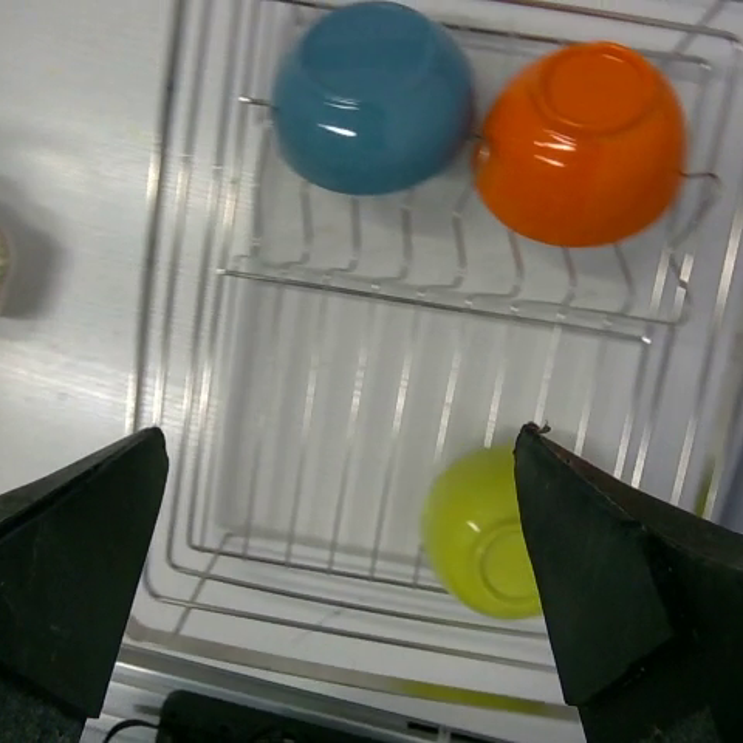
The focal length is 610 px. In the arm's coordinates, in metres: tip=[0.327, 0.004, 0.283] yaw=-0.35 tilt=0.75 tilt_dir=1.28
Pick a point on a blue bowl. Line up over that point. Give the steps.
Blue bowl: at (372, 99)
Going straight down, the gripper lands at: (377, 347)
Error right in the picture: about 0.001 m
Error up in the picture: about 0.132 m
Picture right, in the arm's axes = (cos(yaw), sin(yaw)) = (cos(-0.35), sin(-0.35)) = (0.939, -0.343)
Picture up, in the arm's axes = (-sin(yaw), cos(yaw)) = (0.343, 0.939)
Move = error right * picture right + error up * picture up = 0.001 * (0.939, -0.343) + 0.132 * (0.343, 0.939) = (0.046, 0.124) m
Target = tip + move = (0.327, 0.004) + (0.046, 0.124) = (0.373, 0.128) m
Distance to move = sqrt(0.046^2 + 0.124^2) = 0.132 m
Lined up to begin with (within 0.02 m)? 0.132 >= 0.02, so no
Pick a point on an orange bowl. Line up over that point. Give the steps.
Orange bowl: at (579, 158)
Going straight down, the gripper lands at: (377, 347)
Error right in the picture: about 0.102 m
Error up in the picture: about 0.103 m
Picture right, in the arm's axes = (cos(yaw), sin(yaw)) = (cos(-0.35), sin(-0.35)) = (0.939, -0.343)
Picture up, in the arm's axes = (-sin(yaw), cos(yaw)) = (0.343, 0.939)
Move = error right * picture right + error up * picture up = 0.102 * (0.939, -0.343) + 0.103 * (0.343, 0.939) = (0.131, 0.062) m
Target = tip + move = (0.327, 0.004) + (0.131, 0.062) = (0.458, 0.066) m
Distance to move = sqrt(0.131^2 + 0.062^2) = 0.145 m
Lined up to begin with (within 0.02 m)? 0.145 >= 0.02, so no
